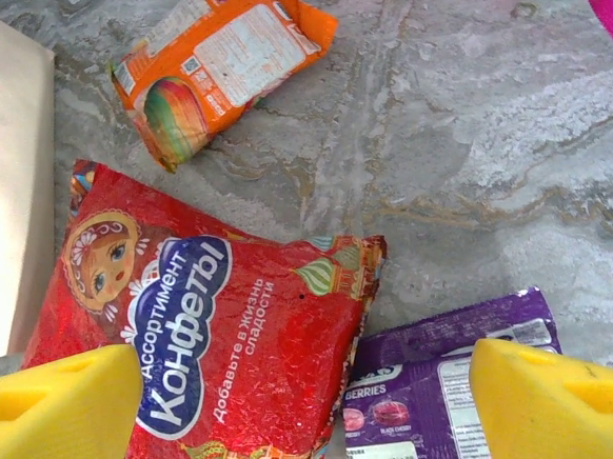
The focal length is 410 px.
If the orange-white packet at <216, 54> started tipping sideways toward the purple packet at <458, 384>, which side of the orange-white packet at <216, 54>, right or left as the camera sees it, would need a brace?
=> Right.
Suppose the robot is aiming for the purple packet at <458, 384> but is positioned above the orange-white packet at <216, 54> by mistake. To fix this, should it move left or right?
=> Right.
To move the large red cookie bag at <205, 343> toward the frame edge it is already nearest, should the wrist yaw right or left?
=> Right.
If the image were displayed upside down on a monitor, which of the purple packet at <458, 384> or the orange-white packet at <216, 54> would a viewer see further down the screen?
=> The orange-white packet.
